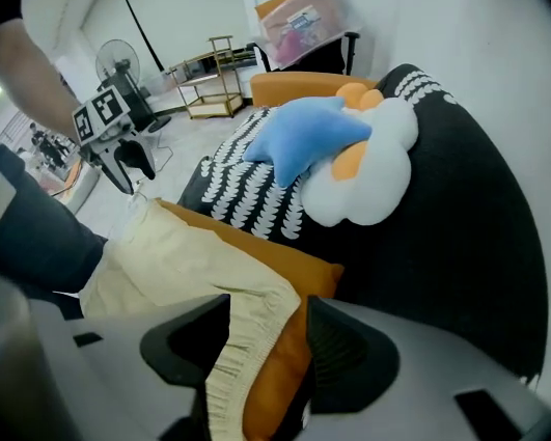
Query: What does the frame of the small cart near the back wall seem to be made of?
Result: Gold-coloured metal
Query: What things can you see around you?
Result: I can see an orange seat with a cream elasticated cloth, a black and white cover, plush cushions, a standing fan, a gold cart, a person's arm and another gripper with square markers.
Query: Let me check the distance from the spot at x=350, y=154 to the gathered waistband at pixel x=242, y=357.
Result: 41 centimeters
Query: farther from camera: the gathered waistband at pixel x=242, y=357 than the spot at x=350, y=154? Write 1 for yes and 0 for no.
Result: 0
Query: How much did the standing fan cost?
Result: I can't tell what the fan cost from this photo.
